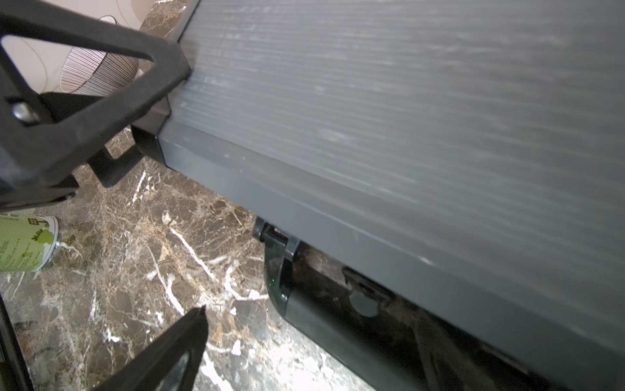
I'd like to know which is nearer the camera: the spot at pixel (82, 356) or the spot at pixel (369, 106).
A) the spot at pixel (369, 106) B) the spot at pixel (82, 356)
A
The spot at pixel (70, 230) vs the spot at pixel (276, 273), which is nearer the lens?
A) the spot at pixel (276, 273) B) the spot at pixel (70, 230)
A
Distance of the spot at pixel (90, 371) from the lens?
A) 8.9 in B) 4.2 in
A
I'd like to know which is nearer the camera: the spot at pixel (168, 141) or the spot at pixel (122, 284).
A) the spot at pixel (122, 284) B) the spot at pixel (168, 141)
B
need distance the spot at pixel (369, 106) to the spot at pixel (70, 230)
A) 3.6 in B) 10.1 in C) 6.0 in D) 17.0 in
D
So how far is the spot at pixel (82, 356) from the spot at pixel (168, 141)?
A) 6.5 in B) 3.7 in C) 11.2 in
C
